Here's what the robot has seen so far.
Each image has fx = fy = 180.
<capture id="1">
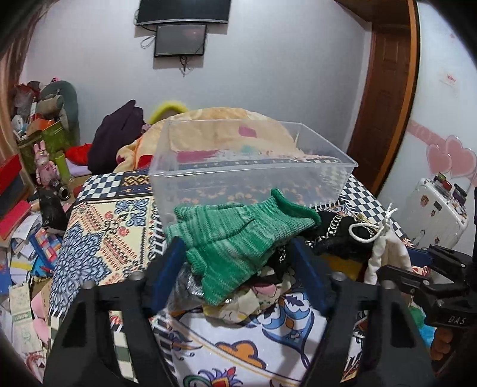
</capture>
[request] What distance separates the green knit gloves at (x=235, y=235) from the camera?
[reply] approx. 12.5 centimeters
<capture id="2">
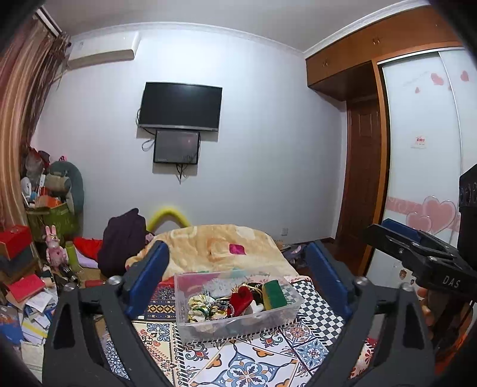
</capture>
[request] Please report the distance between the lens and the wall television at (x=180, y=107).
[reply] approx. 143.5 centimeters
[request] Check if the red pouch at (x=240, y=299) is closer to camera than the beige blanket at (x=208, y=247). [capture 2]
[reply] yes
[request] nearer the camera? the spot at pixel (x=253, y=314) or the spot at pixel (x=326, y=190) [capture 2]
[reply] the spot at pixel (x=253, y=314)
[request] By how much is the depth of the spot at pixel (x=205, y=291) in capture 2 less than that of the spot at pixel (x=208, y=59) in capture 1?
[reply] 79.4 centimeters
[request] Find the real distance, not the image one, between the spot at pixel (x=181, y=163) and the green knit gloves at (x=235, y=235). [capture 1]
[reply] approx. 21.9 centimeters
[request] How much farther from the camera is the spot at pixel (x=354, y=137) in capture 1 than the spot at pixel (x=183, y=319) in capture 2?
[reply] 169.7 centimeters
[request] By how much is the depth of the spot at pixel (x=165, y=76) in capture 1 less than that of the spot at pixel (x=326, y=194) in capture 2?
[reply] 102.6 centimeters
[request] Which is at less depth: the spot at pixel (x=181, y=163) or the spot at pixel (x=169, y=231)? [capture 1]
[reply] the spot at pixel (x=169, y=231)
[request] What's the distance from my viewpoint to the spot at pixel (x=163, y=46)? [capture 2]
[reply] approx. 130.1 centimeters
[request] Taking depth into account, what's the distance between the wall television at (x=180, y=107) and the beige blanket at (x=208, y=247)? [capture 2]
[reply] approx. 122.0 centimeters
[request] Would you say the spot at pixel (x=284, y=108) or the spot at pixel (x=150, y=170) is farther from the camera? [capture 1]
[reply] the spot at pixel (x=284, y=108)
